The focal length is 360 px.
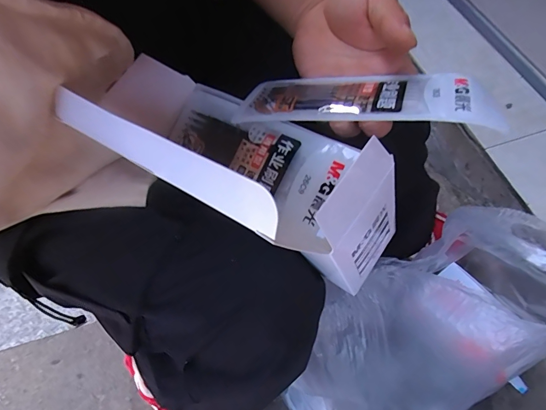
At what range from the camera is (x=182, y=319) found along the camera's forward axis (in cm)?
25.1

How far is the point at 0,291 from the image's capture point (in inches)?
27.78

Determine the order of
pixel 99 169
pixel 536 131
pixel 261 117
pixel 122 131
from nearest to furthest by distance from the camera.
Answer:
pixel 122 131
pixel 261 117
pixel 99 169
pixel 536 131

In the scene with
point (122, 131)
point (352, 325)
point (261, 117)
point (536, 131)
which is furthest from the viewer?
point (536, 131)

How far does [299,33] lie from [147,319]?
248 mm

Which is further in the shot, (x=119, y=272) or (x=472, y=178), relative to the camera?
(x=472, y=178)

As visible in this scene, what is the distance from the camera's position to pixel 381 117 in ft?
0.674

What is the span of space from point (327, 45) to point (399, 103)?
0.318 feet

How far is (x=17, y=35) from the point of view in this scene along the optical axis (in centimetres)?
16.8

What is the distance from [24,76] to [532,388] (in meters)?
0.740

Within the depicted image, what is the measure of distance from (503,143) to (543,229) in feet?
1.048

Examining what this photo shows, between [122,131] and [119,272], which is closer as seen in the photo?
[122,131]

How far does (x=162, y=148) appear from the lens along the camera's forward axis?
167 mm

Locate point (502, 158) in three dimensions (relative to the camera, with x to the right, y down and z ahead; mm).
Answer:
(390, -79, 583)

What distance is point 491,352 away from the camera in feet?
1.124

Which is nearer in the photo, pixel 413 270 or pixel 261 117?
pixel 261 117

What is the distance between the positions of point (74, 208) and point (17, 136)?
0.236ft

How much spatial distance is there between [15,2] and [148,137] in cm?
7.6

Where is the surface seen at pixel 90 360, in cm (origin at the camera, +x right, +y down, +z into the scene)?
(-31.5, 27.0, 64.2)

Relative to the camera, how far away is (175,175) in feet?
0.553

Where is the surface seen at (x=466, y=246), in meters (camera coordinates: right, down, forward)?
(0.280, 0.060, 0.498)

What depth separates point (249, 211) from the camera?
144mm

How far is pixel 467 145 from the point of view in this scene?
64.0 cm
